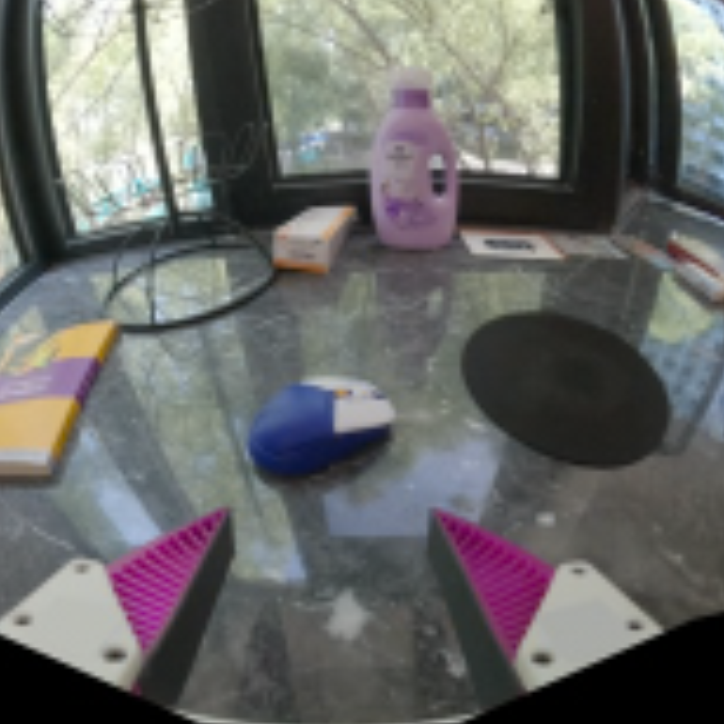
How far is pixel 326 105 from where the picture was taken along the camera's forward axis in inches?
23.67

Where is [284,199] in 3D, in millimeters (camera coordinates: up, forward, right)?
(274, 648, -127)

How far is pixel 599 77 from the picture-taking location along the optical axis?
19.07 inches

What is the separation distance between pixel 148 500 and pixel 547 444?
0.30 m

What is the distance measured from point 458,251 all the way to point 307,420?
16.58 inches

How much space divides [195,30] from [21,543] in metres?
0.71

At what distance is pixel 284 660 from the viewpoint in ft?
0.56

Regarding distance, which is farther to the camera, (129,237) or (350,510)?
(129,237)

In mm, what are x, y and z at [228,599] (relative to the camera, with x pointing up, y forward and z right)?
(-136, 198, -74)

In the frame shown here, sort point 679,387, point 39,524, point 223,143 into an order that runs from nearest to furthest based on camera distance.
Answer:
point 39,524 < point 679,387 < point 223,143

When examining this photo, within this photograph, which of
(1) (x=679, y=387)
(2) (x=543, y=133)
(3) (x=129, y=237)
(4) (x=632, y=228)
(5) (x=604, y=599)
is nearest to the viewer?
(5) (x=604, y=599)

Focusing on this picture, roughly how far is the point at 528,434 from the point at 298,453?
0.568 feet

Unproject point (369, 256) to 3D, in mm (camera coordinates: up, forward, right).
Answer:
(151, 577, 11)

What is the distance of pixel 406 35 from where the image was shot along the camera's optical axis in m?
0.52

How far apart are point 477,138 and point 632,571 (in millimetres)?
696

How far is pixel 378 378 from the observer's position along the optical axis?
358 millimetres

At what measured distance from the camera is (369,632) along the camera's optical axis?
184mm

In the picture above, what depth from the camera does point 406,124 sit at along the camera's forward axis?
1.601 ft

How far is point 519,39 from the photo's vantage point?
1.689ft

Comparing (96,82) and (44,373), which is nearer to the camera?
(44,373)

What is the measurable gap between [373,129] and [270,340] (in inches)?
17.75

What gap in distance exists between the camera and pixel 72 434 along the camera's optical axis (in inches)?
11.95

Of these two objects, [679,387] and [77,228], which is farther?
[77,228]
